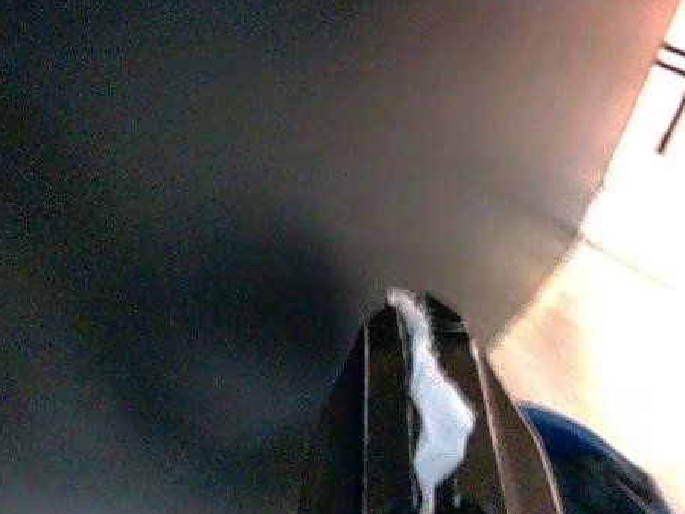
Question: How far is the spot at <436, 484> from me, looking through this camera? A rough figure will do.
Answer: approx. 67 millimeters

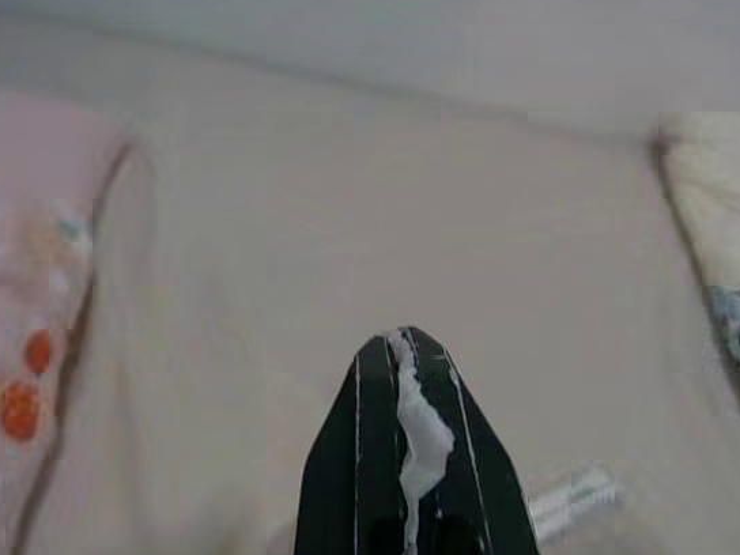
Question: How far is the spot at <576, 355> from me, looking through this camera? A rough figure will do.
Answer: approx. 546 millimeters

